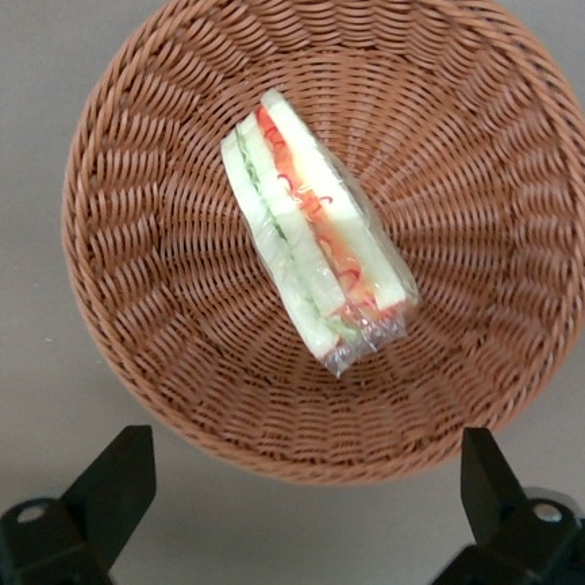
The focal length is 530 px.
- sandwich pixel: column 315, row 235
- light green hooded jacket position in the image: not found
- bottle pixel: no bottle visible
